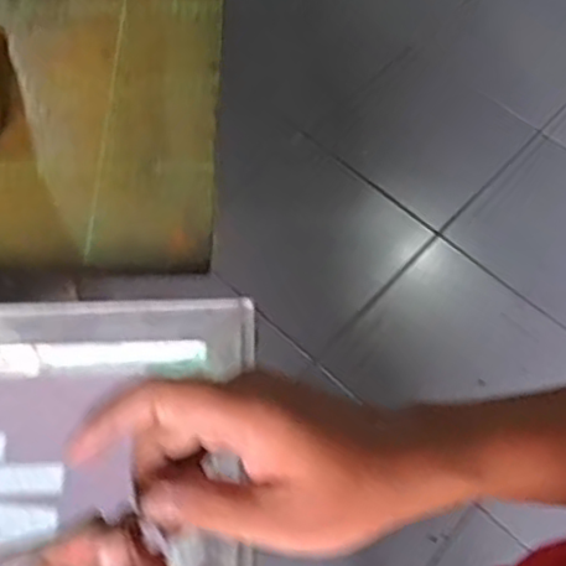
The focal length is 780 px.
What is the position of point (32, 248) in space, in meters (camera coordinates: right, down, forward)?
(-0.202, -0.031, 0.650)

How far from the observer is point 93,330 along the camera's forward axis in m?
0.587

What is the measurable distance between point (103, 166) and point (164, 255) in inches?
4.19

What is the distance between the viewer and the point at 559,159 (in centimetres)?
178.8

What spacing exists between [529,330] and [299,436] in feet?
4.463

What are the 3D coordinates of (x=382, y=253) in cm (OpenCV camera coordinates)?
(22.3, -7.2, 174.6)

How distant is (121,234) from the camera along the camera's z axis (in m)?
0.656

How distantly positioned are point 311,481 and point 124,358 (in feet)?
1.011

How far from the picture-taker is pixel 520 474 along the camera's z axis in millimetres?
351

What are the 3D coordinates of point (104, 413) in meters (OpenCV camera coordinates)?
(-0.067, 0.048, 0.307)

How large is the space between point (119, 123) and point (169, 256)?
0.148 meters

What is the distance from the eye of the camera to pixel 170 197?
0.676 metres

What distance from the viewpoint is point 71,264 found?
64.4cm

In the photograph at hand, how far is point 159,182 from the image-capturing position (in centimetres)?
68.2

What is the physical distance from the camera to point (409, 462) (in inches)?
12.90

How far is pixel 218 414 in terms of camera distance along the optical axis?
0.307 m

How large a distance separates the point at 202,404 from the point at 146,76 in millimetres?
497
